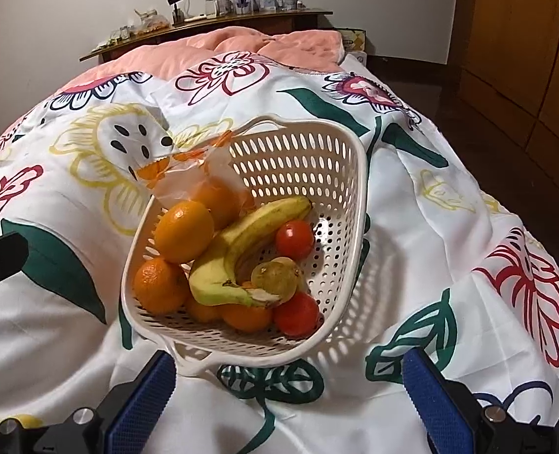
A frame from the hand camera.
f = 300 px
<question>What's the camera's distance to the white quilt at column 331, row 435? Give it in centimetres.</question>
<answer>13.6 centimetres</answer>
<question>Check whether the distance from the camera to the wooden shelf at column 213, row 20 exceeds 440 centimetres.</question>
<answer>no</answer>
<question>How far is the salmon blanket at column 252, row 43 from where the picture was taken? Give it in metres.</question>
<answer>0.876 metres</answer>
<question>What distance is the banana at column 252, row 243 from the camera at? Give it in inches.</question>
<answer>9.0 inches</answer>
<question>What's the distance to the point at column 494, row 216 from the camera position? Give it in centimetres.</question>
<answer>29.5 centimetres</answer>
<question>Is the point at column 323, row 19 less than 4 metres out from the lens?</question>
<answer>yes</answer>
